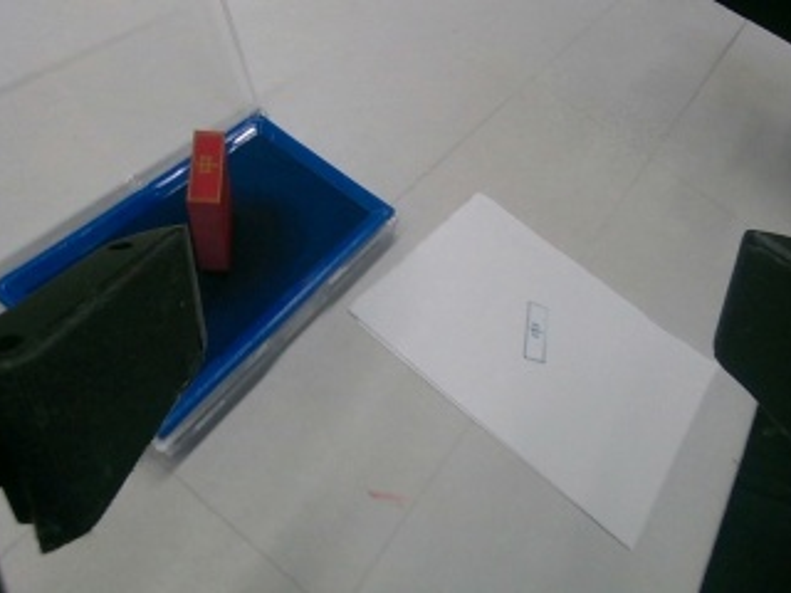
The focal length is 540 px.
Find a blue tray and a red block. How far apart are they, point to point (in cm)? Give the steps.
Blue tray: at (307, 233), depth ~ 22.8 cm
Red block: at (208, 196), depth ~ 17.3 cm
Difference in the image plane ~ 2.1 cm
Depth difference = 22.8 - 17.3 = 5.5 cm
Distance = sqrt(difference in the image plane**2 + depth difference**2) = sqrt(2.1**2 + 5.5**2) = 5.9 cm
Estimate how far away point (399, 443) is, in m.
0.206
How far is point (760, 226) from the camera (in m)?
0.329
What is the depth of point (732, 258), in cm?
30.7
